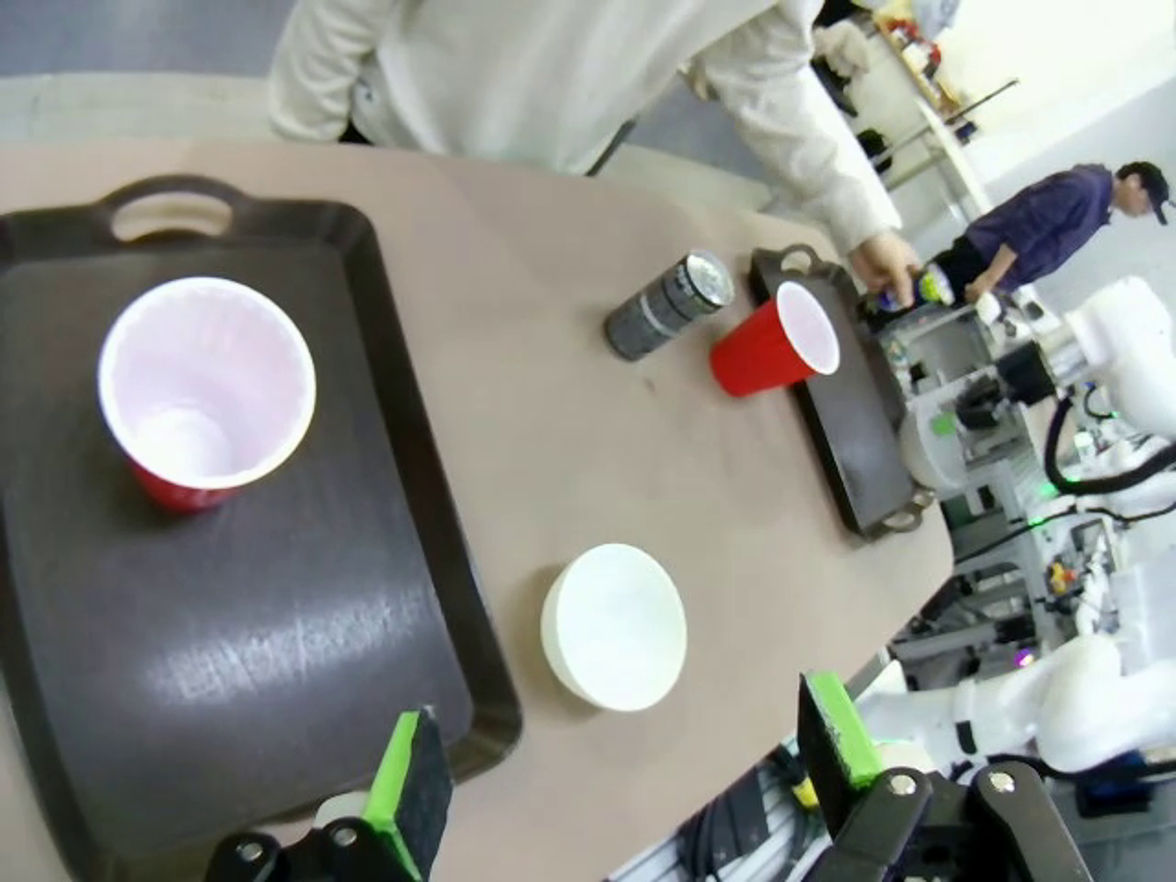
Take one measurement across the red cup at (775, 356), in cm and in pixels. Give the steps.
Physical size: about 8.1 cm
Opposite edges: (760, 307), (784, 386)
Size in pixels = sqrt((784 - 760)^2 + (386 - 307)^2) = 83 px
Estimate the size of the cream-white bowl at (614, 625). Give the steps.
Physical size: about 11.1 cm
Opposite edges: (613, 544), (613, 710)
Size in pixels = 710 - 544 = 166 px
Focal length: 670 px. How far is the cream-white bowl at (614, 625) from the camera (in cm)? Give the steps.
Distance = focal length * physical size / size in pixels = 670 * 11.1 / 166 = 44.8 cm
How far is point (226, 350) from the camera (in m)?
0.300
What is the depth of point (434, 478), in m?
0.409
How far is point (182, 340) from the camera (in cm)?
28.3
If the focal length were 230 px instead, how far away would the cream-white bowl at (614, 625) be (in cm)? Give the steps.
Distance = focal length * physical size / size in pixels = 230 * 11.1 / 166 = 15.4 cm
